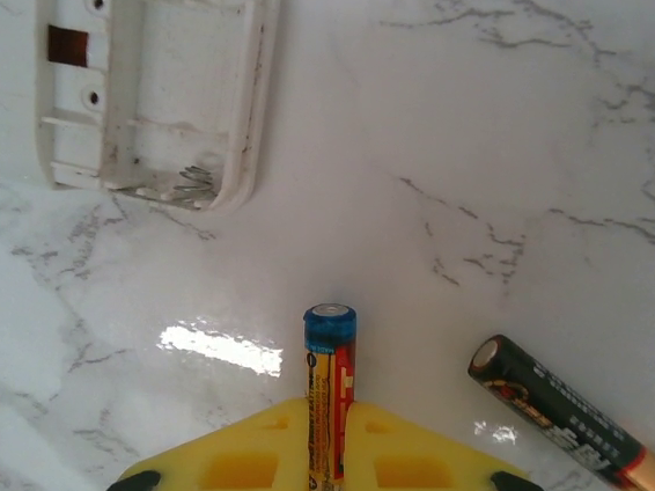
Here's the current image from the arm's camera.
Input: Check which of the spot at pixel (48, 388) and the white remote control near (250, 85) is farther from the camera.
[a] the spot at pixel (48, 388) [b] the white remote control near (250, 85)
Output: a
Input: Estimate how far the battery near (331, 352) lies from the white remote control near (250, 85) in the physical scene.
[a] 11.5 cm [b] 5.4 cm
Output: b
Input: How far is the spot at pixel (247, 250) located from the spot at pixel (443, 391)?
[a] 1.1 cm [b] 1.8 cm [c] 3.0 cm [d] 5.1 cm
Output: d
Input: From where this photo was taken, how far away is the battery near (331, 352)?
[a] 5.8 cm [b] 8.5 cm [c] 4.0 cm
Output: b
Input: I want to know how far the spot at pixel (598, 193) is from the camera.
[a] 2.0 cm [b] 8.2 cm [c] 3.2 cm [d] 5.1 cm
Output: b
